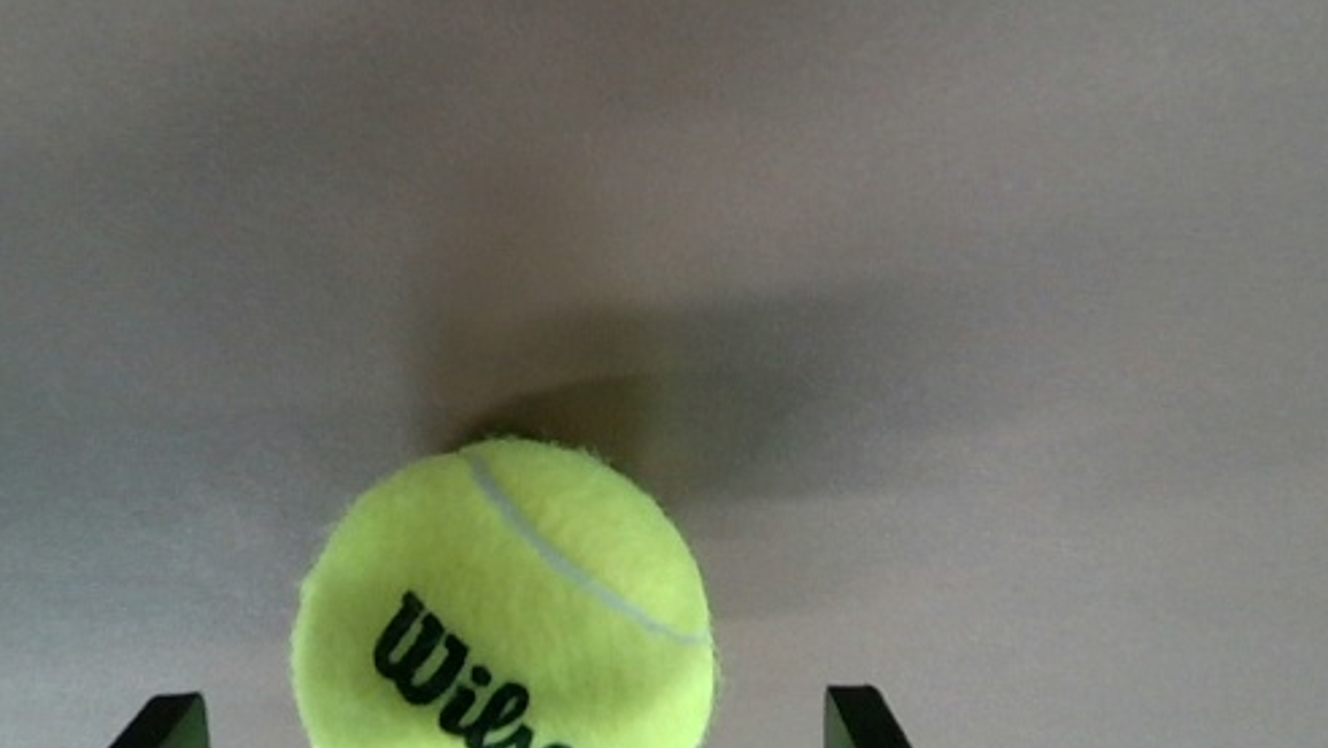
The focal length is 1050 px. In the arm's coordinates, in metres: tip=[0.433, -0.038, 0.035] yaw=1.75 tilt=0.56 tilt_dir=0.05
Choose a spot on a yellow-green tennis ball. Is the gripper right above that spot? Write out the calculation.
Yellow-green tennis ball: pixel (506, 673)
Where the gripper would land: (517, 705)
Error right in the picture: about 0.000 m
Error up in the picture: about 0.024 m
Picture right, in the arm's axes = (cos(yaw), sin(yaw)) = (cos(1.75), sin(1.75)) = (-0.178, 0.984)
Picture up, in the arm's axes = (-sin(yaw), cos(yaw)) = (-0.984, -0.178)
Move = error right * picture right + error up * picture up = 0.000 * (-0.178, 0.984) + 0.024 * (-0.984, -0.178) = (-0.024, -0.004) m
New position = tip + move = (0.433, -0.038) + (-0.024, -0.004) = (0.409, -0.042) m
Length of the move = sqrt((-0.024)^2 + (-0.004)^2) = 0.024 m
Lined up (within 0.02 m)? 0.024 >= 0.02, so no
